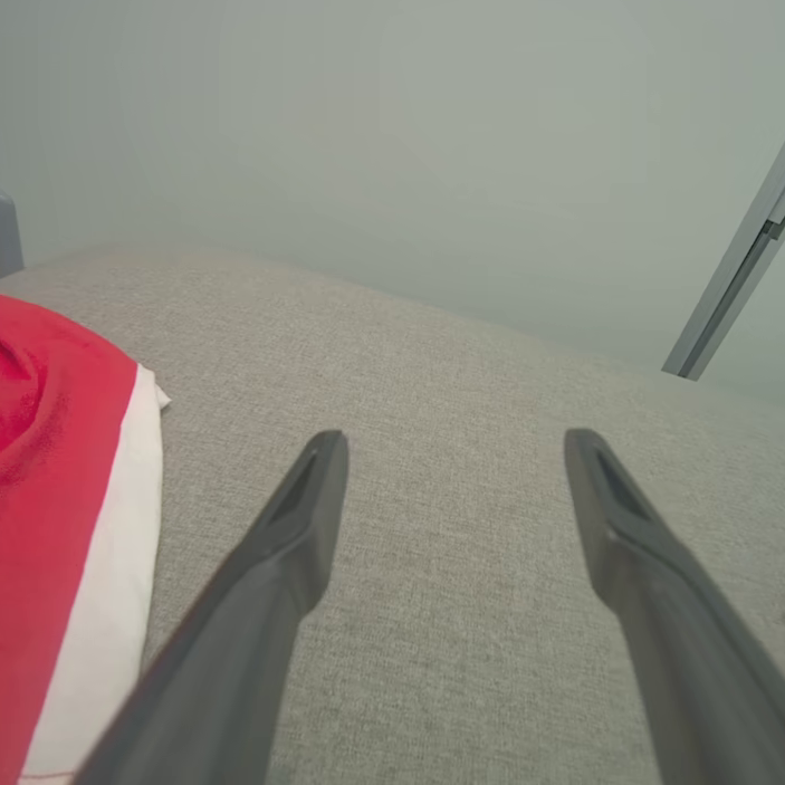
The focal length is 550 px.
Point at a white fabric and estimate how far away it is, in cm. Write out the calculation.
Location: (102, 649)
Endpoints: (83, 574), (150, 594)
Span in pixels = √((150 − 83)² + (594 − 574)²) = 70 px
Actual span ≈ 2.2 cm
Distance = focal length × actual span / span in pixels = 550 × 2.2 / 70 = 17.3 cm
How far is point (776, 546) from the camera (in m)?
0.30
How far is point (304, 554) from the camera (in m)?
0.08
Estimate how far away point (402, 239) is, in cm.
74.3
